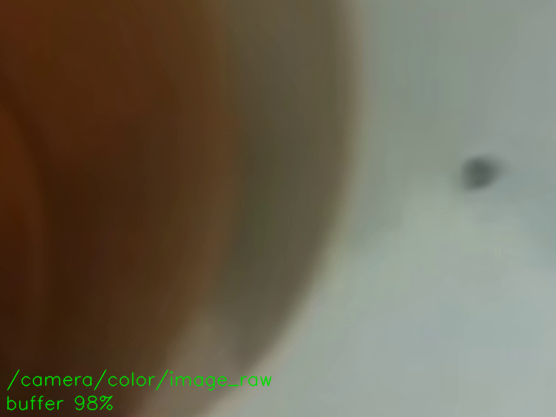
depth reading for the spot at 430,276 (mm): 124
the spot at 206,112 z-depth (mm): 116
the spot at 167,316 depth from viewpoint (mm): 125
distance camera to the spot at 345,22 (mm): 112
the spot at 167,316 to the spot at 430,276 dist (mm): 36
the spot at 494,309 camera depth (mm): 125
